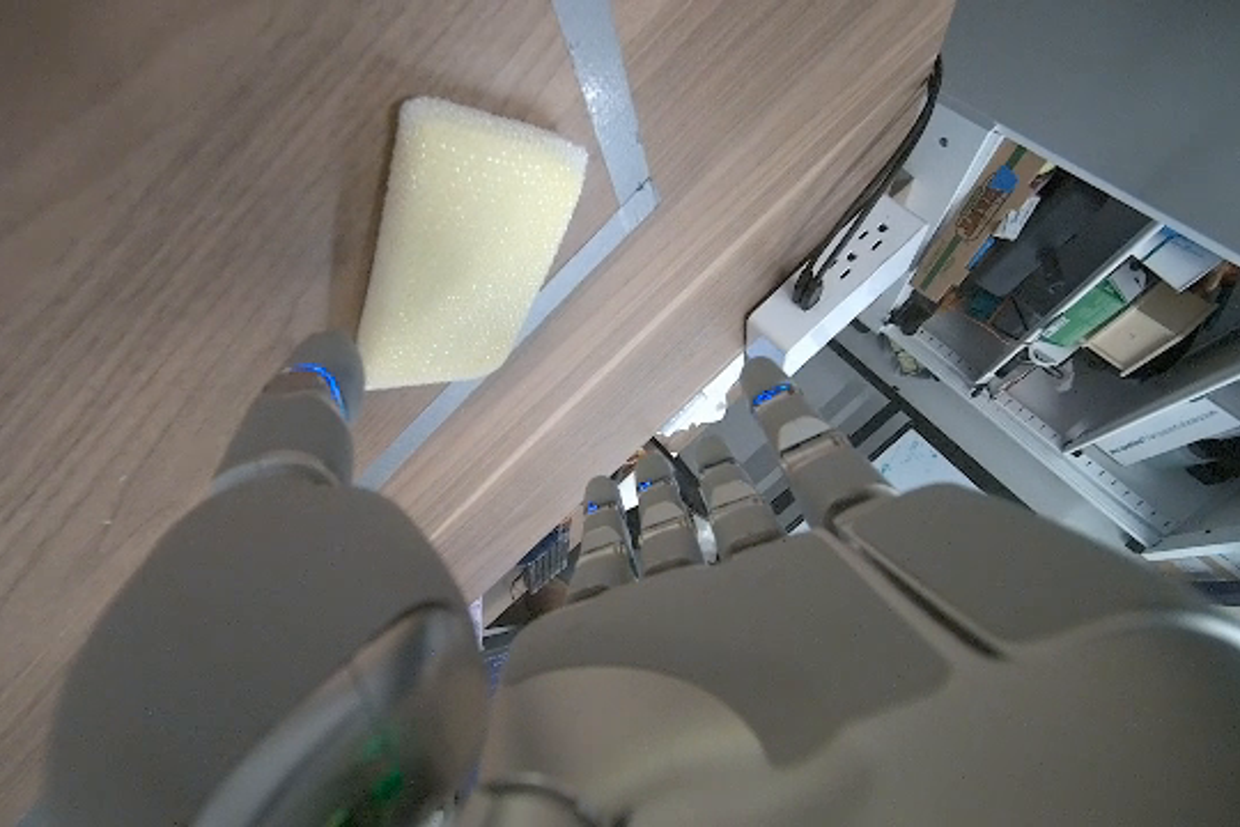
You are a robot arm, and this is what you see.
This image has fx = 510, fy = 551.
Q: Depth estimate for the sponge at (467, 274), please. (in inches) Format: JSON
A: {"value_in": 7.5}
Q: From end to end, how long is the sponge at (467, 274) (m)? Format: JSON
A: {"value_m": 0.098}
